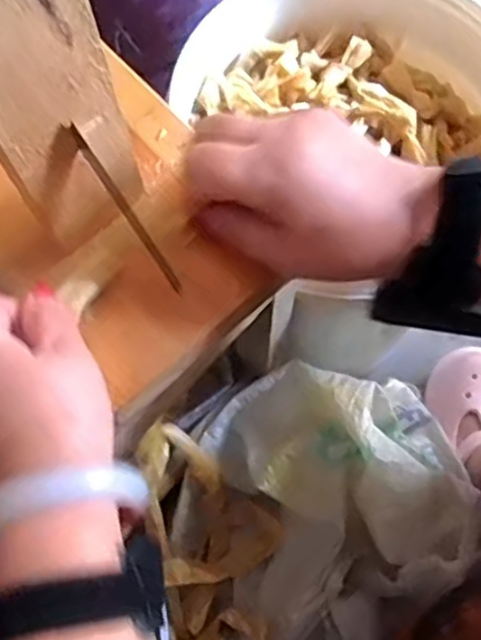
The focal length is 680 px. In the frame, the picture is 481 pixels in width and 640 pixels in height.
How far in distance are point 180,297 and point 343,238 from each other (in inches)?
3.64

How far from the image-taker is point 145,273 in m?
0.366

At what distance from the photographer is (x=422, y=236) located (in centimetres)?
31.7

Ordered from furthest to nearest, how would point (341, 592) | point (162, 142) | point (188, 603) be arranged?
point (188, 603) > point (341, 592) > point (162, 142)

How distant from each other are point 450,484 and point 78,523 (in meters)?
0.341

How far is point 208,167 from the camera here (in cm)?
32.2

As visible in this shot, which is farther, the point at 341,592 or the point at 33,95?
the point at 341,592

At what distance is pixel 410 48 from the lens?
0.662 m

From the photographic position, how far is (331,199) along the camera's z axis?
31.6 centimetres

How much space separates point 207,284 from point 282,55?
35.4 centimetres

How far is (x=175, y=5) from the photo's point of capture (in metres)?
0.718

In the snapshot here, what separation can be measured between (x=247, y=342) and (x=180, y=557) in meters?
0.208

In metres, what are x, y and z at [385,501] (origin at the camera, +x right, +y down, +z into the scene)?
(0.113, 0.142, 0.528)

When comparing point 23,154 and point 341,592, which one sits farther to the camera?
point 341,592

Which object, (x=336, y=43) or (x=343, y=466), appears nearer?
(x=343, y=466)

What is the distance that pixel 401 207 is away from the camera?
0.317 meters

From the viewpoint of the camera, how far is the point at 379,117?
0.607 meters

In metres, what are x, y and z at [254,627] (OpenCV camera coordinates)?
(0.012, 0.264, 0.570)

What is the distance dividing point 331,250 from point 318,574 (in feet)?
1.074

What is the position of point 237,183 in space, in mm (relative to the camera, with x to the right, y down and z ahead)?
(-1, -61, 316)

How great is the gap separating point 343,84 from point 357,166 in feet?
1.154

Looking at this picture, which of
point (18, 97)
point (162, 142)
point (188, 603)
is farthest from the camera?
point (188, 603)

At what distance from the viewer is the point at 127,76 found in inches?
16.65
